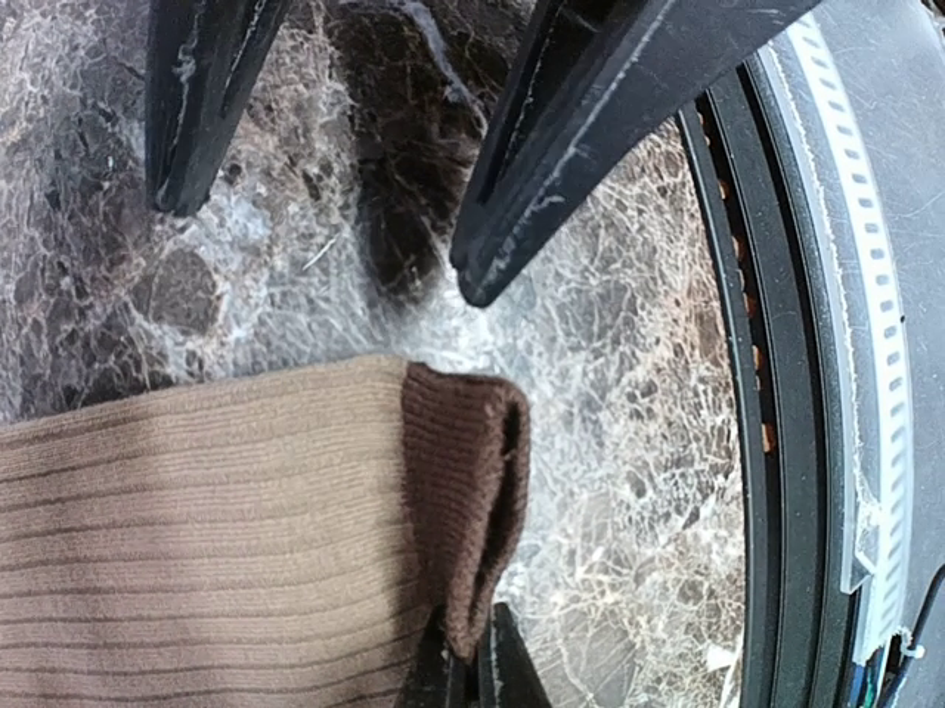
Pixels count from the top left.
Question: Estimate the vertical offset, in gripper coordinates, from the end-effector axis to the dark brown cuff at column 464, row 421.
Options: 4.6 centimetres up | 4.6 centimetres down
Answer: 4.6 centimetres up

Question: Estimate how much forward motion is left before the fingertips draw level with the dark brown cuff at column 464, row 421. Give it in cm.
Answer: 0.5 centimetres

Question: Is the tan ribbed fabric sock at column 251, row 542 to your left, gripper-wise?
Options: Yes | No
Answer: Yes

